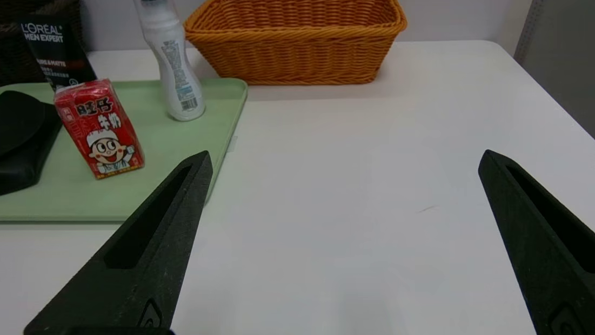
- Pick the nearer of the spot at pixel <214, 100> and the spot at pixel <462, 21>.
A. the spot at pixel <214, 100>
B. the spot at pixel <462, 21>
- A
- Pick the nearer of the spot at pixel <21, 193> and the spot at pixel <517, 53>.
A. the spot at pixel <21, 193>
B. the spot at pixel <517, 53>
- A
- Pick the nearer of the spot at pixel <126, 93> and the spot at pixel <62, 239>.
A. the spot at pixel <126, 93>
B. the spot at pixel <62, 239>
- B
- What is the distance between the camera and the spot at pixel <118, 202>?
A. 61.2 centimetres
B. 34.1 centimetres
- B
- I'm wondering how far the spot at pixel <126, 93> is from the spot at pixel <118, 202>.
A. 15.9 centimetres
B. 10.5 centimetres
C. 23.9 centimetres
- C
